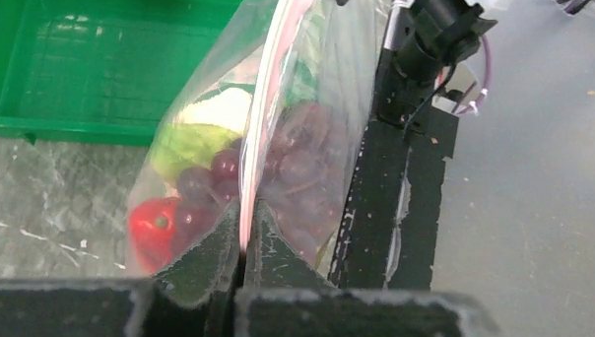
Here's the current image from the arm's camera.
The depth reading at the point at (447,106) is 59cm.
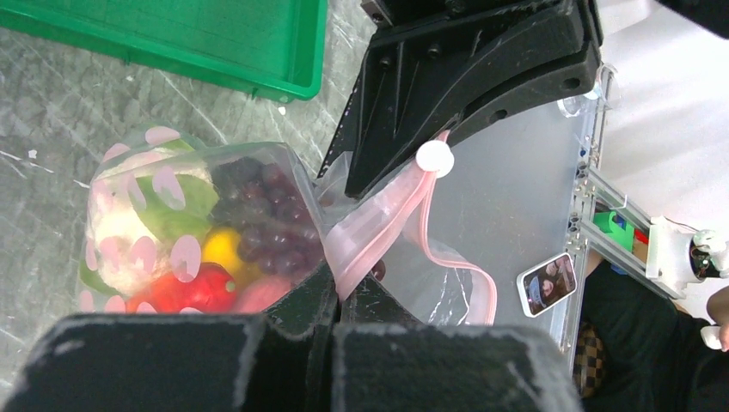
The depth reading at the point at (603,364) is 95cm.
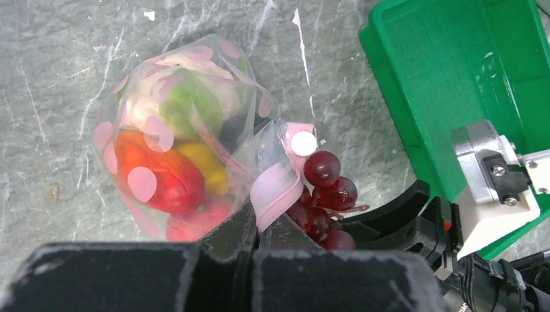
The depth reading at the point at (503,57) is 45cm.
